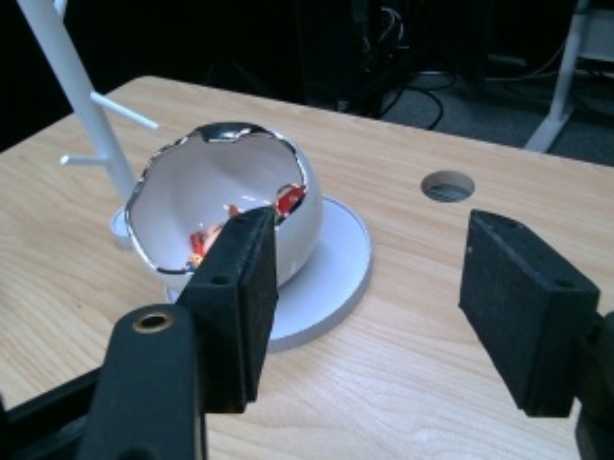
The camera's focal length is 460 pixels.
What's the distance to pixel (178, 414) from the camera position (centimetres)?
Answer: 5.2 cm
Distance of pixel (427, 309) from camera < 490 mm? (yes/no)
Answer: yes
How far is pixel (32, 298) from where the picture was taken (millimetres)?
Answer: 403 mm
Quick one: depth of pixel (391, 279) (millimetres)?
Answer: 353 mm
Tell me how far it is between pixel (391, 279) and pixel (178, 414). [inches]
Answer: 12.3 in
